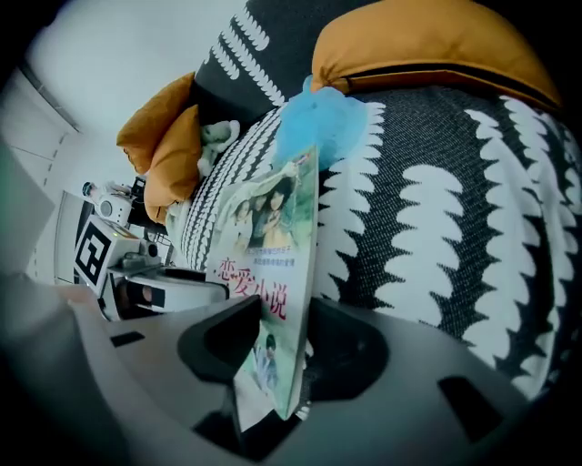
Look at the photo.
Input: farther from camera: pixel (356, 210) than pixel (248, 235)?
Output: No
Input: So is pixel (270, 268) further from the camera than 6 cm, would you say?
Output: Yes
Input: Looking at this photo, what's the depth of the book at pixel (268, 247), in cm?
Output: 11.6 cm
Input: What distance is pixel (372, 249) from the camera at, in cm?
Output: 8.4 cm
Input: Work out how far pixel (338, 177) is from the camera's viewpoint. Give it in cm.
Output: 11.3 cm
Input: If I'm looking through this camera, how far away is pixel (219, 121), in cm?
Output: 42.9 cm
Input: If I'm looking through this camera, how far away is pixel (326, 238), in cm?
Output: 10.9 cm
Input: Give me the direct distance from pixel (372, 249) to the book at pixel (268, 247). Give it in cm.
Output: 8.0 cm
